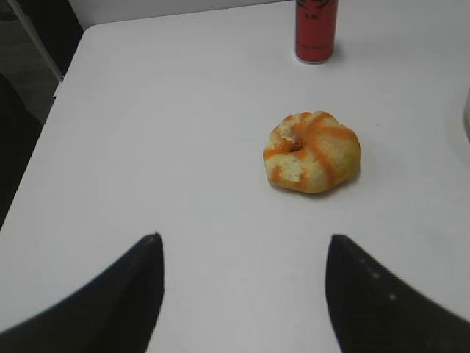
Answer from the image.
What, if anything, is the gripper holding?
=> Nothing.
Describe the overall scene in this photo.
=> A white tabletop is seen from above, with a golden-brown striped pastry resting on it. A red cylindrical object stands near the top edge, and part of a pale object shows at the right edge. Two dark, blurry gripper fingers reach in from the bottom.
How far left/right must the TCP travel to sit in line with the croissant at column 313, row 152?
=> 0.069 m to the right
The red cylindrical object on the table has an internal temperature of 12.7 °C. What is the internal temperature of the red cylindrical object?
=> Its internal temperature is 12.7 °C.
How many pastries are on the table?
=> There is one pastry on the table.
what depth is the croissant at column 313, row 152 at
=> around 0.338 m
